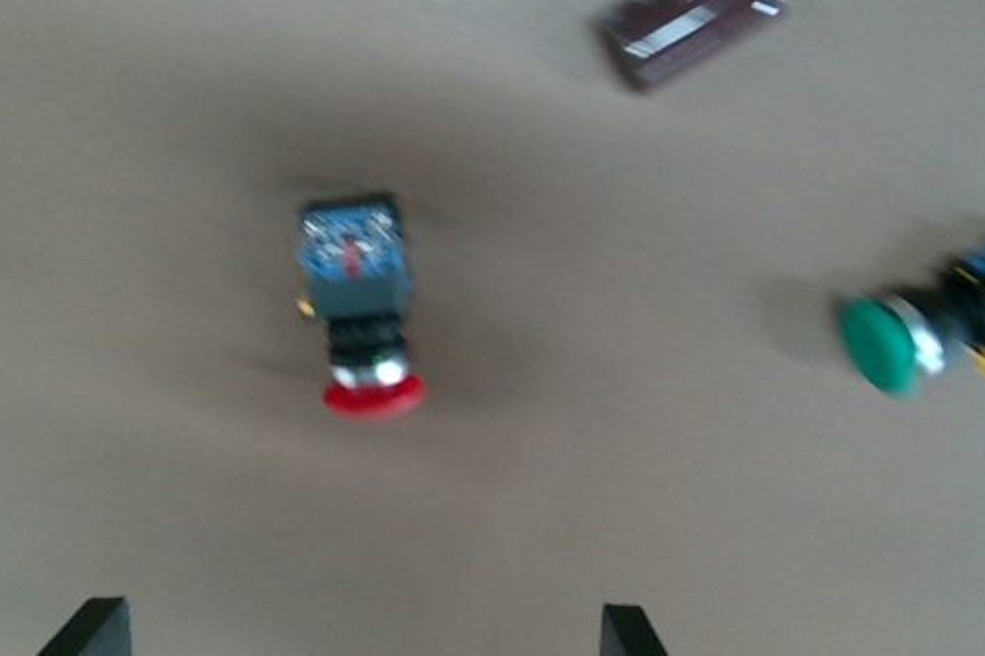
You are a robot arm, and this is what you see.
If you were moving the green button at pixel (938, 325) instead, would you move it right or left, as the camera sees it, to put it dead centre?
left
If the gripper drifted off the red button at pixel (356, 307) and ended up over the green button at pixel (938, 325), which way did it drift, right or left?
right
